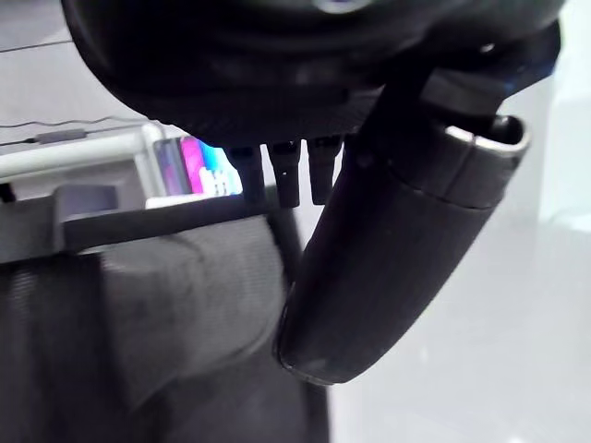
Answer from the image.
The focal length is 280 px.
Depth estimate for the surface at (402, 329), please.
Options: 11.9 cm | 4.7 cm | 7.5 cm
7.5 cm
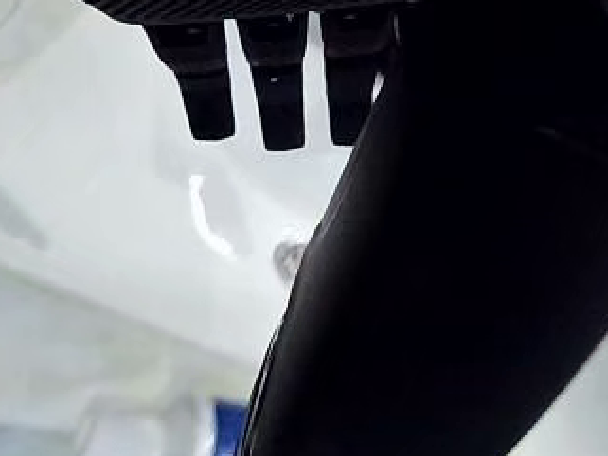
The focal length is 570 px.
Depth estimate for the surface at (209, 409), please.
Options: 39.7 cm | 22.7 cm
22.7 cm
